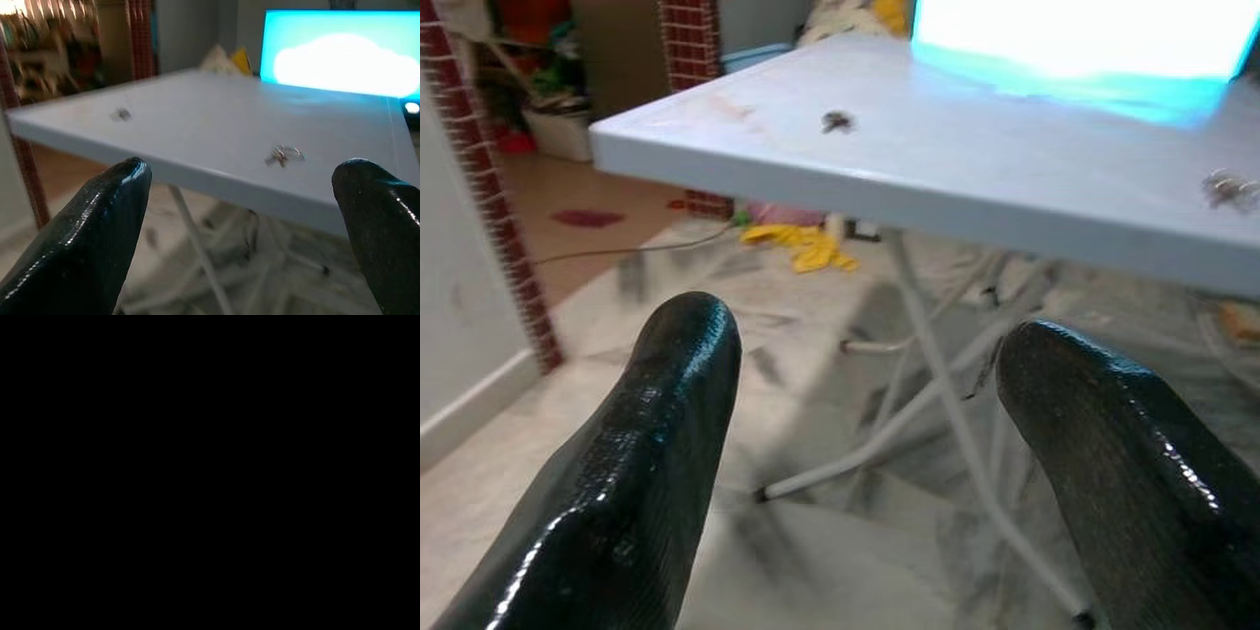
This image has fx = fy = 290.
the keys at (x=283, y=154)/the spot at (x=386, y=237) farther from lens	The keys at (x=283, y=154).
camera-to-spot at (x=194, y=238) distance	730 mm.
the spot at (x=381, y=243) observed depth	73 mm.
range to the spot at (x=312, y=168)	389 mm.
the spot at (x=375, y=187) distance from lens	77 mm.
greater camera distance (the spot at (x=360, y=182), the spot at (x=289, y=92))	The spot at (x=289, y=92).
